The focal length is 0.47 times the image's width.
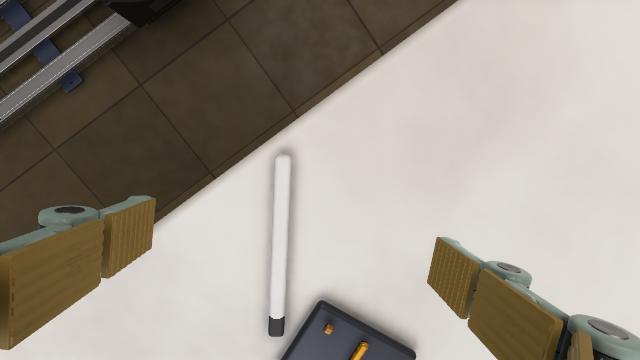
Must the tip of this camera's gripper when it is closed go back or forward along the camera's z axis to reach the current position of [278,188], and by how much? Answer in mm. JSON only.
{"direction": "forward", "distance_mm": 39}

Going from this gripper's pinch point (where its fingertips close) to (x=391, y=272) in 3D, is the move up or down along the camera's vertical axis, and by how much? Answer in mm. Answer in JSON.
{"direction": "down", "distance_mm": 39}

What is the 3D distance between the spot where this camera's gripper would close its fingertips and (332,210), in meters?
0.06

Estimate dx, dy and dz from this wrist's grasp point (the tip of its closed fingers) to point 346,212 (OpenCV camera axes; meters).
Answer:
(0.035, -0.013, 0.054)

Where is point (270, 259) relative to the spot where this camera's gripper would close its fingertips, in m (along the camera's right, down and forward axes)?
(-0.027, 0.026, 0.055)

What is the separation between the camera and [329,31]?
914 millimetres

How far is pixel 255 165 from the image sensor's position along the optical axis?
0.24 m

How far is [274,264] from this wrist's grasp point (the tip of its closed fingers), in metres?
0.06

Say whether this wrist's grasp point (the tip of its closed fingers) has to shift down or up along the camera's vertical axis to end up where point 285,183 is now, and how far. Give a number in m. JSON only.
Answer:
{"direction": "up", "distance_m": 0.037}

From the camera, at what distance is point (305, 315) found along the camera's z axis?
0.852ft

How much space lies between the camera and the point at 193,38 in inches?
35.19

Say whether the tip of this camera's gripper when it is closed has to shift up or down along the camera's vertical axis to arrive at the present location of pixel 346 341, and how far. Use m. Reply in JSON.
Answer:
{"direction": "down", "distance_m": 0.094}

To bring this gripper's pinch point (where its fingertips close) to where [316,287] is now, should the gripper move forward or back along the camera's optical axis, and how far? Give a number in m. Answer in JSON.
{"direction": "forward", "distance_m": 0.061}

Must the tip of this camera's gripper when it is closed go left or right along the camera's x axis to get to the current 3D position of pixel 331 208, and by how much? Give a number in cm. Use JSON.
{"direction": "right", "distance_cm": 2.3}

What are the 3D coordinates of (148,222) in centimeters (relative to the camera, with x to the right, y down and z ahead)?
(-10.0, 2.5, 18.0)

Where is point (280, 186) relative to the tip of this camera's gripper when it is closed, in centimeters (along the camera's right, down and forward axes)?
(-1.6, -3.4, 3.9)

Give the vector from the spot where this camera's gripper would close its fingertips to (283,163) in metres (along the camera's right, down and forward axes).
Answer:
(-0.014, -0.052, 0.037)

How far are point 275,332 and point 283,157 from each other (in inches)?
5.61
